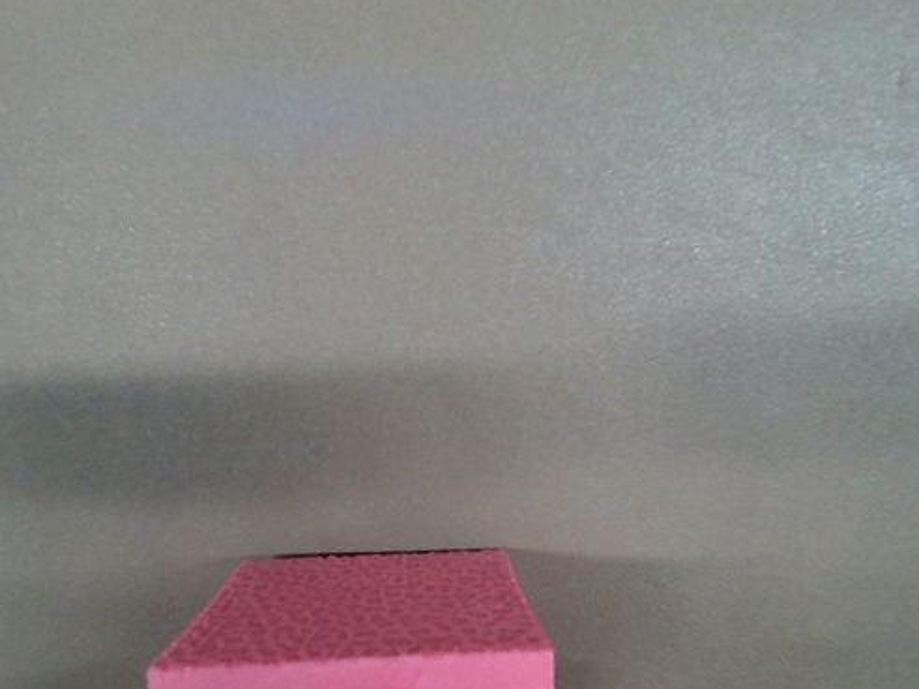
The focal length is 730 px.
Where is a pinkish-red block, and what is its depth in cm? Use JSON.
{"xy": [334, 669], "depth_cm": 10.6}
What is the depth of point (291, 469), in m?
0.166
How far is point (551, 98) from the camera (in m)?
0.148
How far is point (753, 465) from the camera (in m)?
0.157
